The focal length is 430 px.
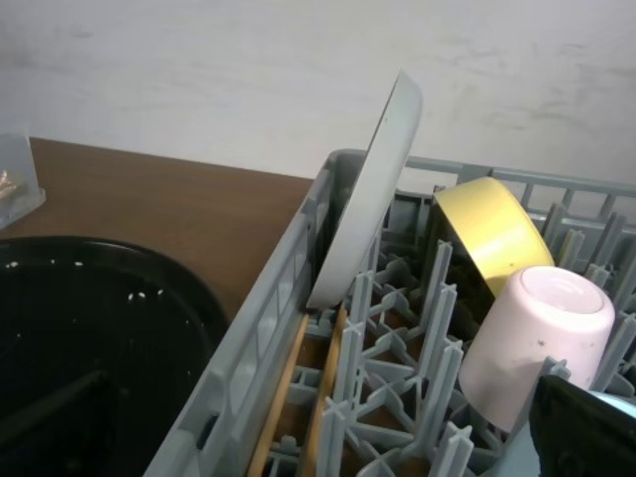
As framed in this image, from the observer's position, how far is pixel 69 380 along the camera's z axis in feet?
0.99

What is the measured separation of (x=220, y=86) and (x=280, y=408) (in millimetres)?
481

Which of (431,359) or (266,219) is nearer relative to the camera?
(431,359)

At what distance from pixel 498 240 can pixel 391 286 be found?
0.432 ft

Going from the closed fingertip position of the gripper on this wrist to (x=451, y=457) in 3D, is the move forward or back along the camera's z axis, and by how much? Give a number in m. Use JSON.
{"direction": "forward", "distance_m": 0.082}

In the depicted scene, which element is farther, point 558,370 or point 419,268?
point 419,268

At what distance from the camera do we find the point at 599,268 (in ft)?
1.01

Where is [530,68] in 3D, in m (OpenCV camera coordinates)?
(0.256, -0.205, 0.511)

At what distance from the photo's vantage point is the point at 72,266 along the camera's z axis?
0.41m

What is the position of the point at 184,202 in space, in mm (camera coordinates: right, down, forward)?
(-172, -47, 560)

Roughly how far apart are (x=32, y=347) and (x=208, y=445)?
223mm

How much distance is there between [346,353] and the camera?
234 millimetres

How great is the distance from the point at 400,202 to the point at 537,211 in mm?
143

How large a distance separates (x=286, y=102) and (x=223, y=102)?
9.6 centimetres

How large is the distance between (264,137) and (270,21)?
15.3cm

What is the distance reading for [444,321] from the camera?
273 millimetres

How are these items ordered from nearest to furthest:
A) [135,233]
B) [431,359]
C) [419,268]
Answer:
1. [431,359]
2. [419,268]
3. [135,233]

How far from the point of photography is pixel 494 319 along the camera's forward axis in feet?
0.85

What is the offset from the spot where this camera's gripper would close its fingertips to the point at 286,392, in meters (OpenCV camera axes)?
(-0.022, 0.069, 0.195)

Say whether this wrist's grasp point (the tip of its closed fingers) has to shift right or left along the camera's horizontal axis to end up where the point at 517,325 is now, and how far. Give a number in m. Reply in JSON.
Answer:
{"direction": "right", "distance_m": 0.111}

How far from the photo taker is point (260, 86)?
23.52 inches

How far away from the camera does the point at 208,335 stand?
34.2cm

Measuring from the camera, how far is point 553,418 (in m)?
0.09

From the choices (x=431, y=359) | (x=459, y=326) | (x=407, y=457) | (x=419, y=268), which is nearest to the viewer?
(x=407, y=457)

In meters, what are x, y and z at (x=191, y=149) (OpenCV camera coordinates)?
(-0.196, -0.139, 0.668)

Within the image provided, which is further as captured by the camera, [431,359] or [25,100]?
[25,100]

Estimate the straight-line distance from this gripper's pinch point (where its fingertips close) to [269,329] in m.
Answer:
0.17
